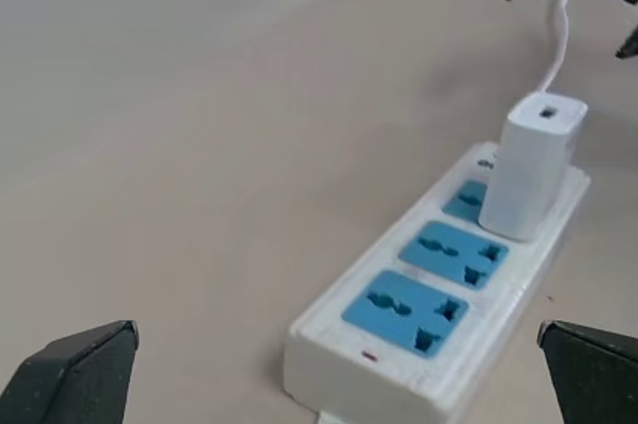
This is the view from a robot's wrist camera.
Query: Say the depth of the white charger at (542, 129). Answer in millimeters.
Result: 208mm.
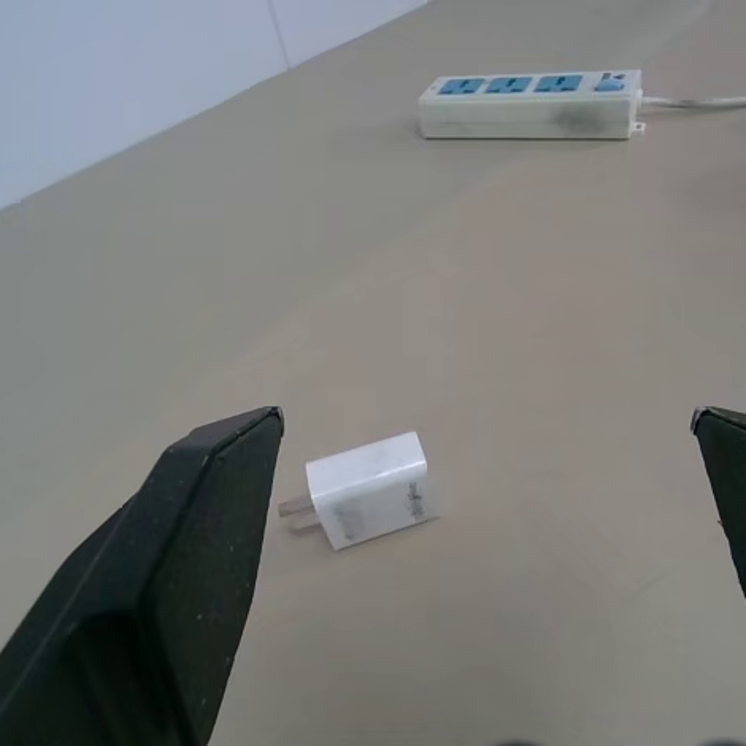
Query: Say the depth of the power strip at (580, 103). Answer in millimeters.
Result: 436mm.
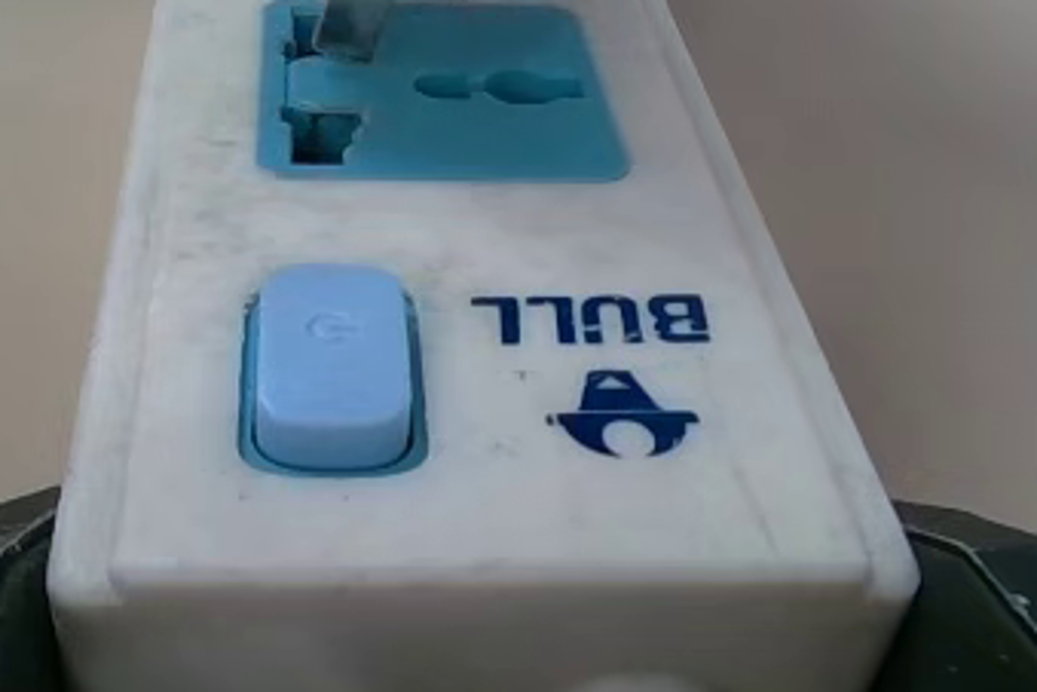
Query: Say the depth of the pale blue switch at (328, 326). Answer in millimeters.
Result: 82mm.
